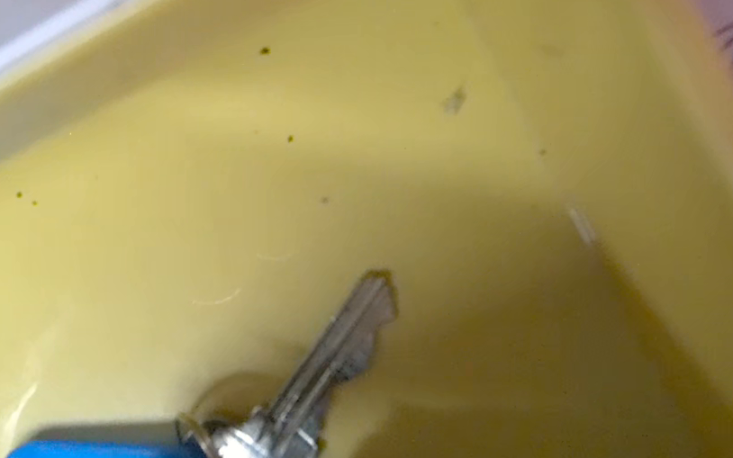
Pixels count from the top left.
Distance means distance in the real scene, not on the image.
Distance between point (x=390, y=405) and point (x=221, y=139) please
About 0.050 metres.
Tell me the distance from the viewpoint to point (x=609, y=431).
The depth is 0.101 metres.
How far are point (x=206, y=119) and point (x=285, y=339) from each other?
I get 0.038 metres.
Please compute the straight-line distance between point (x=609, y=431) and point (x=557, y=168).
Approximately 0.036 metres.
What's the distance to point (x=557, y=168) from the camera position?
Estimated at 0.101 metres.
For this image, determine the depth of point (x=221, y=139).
0.104 metres.
